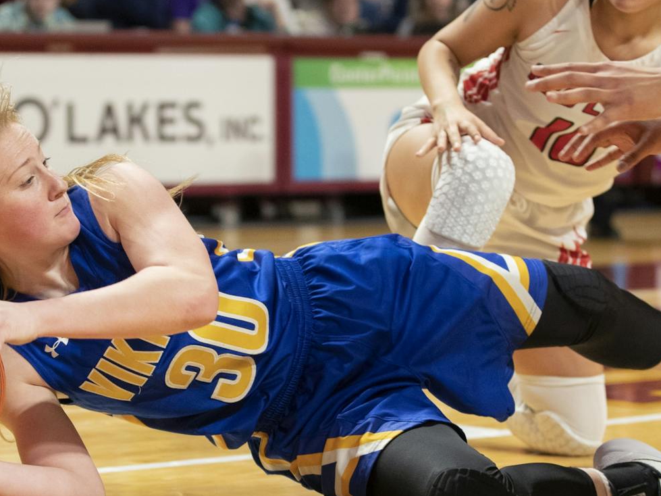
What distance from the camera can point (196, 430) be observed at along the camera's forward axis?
2862 millimetres

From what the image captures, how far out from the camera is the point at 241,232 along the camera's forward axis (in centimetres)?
952

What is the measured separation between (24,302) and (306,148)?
732 cm

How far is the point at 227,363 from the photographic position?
2787mm

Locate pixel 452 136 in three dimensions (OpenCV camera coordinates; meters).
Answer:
(0.30, -0.27, 3.48)

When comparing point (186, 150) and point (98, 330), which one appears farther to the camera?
point (186, 150)

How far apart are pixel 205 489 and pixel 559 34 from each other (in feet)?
4.99

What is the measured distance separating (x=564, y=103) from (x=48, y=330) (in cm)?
98

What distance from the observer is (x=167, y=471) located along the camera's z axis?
3.51 metres

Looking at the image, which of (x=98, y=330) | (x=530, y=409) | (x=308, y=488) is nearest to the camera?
(x=98, y=330)

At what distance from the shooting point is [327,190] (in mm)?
10023

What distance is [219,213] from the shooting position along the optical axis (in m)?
10.1

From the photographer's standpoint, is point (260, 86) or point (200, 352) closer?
point (200, 352)

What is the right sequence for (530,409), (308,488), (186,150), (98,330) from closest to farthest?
(98,330) < (308,488) < (530,409) < (186,150)

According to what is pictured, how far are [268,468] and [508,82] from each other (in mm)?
1454

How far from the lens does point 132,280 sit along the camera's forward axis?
2546 mm

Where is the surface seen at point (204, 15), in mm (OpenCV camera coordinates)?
(-922, -1709, 10443)

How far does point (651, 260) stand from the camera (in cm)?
824

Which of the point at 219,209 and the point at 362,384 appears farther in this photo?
the point at 219,209

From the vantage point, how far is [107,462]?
11.8 ft

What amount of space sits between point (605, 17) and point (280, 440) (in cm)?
158

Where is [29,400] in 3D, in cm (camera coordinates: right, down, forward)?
(-58, 30, 276)

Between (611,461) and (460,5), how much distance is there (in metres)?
8.89
